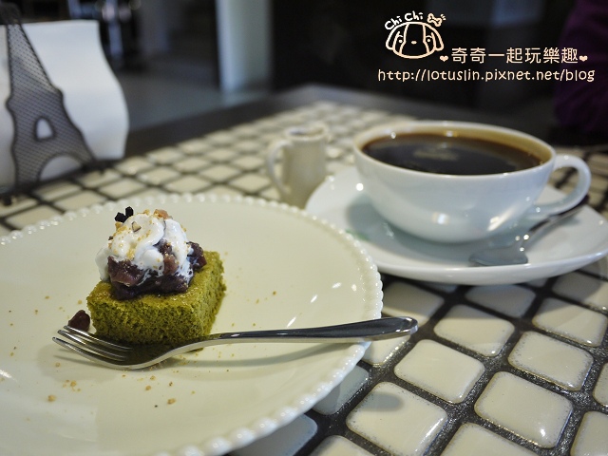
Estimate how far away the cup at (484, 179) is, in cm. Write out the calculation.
Edges: (361, 180), (590, 180)
Physical span ≈ 12.4 cm
Apparent span = 590 − 361 = 229 px
Focal length ≈ 490 px
Depth = focal length × physical span ÷ apparent span = 490 × 12.4 ÷ 229 = 26.5 cm
